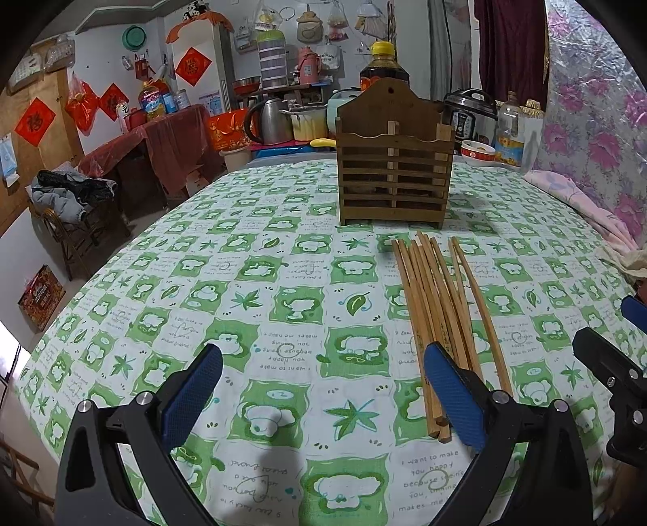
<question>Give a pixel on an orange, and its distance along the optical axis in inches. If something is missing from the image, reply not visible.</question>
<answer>not visible</answer>
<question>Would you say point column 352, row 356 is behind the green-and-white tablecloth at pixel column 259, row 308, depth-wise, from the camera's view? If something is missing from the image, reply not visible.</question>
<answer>No.</answer>
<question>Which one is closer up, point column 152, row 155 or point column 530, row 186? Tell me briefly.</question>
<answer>Point column 530, row 186.</answer>
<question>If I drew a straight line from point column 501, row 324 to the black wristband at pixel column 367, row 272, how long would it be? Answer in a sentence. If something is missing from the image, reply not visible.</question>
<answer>not visible</answer>
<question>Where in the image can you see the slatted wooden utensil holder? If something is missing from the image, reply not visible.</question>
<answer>column 394, row 170</answer>
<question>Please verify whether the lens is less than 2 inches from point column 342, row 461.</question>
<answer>No.</answer>
